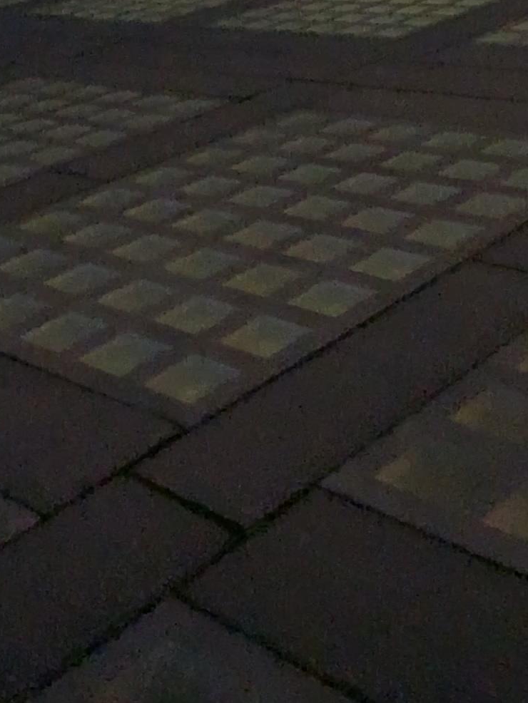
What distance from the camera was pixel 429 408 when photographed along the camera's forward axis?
2.62 metres

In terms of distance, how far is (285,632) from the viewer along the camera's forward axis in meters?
2.02

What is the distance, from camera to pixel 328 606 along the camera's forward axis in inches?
81.2

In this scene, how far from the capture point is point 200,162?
4493 mm

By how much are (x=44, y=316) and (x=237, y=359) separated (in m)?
0.71

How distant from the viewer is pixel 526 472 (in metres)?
2.35

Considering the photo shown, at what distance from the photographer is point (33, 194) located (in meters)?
4.41

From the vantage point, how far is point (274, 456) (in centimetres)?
253

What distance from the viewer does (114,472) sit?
255cm

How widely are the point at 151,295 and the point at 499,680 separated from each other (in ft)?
6.06

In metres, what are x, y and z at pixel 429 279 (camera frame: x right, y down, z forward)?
(0.47, -0.20, 3.23)

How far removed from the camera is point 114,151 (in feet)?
15.6

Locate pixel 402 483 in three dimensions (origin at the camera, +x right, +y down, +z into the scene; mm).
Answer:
(286, 268, 2374)

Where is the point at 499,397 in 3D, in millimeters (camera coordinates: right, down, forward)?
(539, 105, 2620)
